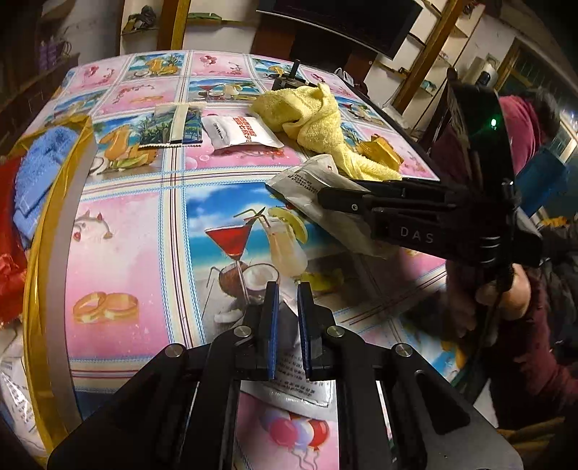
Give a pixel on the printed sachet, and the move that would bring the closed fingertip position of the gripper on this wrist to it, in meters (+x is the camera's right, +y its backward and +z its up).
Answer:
(289,383), offset (0.002, 0.026, -0.047)

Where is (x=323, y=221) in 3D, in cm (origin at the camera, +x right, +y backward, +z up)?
(3.1, -18.4, 1.3)

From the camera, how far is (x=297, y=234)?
0.178 m

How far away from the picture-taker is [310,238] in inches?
7.03

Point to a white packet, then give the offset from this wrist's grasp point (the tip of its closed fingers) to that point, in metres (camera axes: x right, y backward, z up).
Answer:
[240,131], offset (-0.048, -0.083, 0.145)

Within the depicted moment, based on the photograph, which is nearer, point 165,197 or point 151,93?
point 165,197

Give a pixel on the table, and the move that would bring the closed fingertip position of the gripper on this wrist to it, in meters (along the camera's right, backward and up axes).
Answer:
[137,252], offset (-0.102, 0.002, 0.024)

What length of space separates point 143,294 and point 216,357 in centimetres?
8.4

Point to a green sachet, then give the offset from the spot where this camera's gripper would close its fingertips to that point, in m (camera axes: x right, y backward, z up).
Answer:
[172,126], offset (-0.121, -0.063, 0.152)

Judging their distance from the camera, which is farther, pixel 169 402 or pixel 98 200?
pixel 98 200

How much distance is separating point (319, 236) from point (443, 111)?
0.693 metres

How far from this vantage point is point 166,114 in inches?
7.86

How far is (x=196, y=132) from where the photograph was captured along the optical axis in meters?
0.201

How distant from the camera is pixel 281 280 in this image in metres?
0.151

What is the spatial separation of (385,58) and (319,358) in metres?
2.322

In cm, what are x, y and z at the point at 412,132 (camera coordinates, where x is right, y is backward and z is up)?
(137.8, -196.6, 113.5)

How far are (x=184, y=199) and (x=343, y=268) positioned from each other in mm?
138

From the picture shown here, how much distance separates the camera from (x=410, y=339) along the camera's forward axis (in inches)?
5.89

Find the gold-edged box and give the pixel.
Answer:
(54, 231)

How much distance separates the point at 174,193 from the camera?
164 mm

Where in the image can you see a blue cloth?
[34, 169]

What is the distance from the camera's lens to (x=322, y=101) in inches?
8.26

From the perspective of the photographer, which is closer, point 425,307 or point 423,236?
point 423,236
